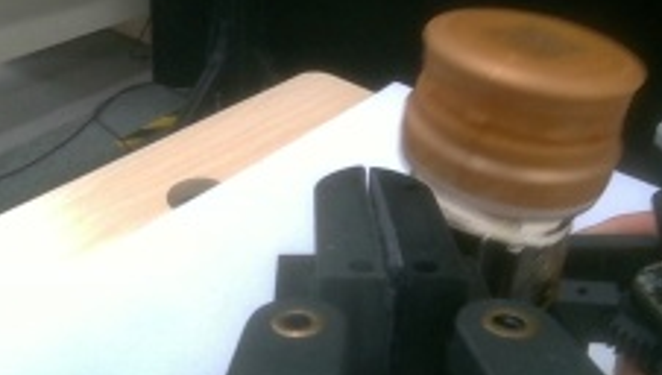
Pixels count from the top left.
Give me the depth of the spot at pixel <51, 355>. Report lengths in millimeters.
335 mm
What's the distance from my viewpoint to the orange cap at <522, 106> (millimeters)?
107 mm
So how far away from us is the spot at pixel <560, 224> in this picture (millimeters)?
120 mm
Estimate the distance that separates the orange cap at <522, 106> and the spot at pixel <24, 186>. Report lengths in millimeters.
1567 mm
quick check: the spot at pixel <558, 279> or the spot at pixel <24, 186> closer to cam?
the spot at pixel <558, 279>
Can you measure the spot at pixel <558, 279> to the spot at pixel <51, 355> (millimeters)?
290 mm
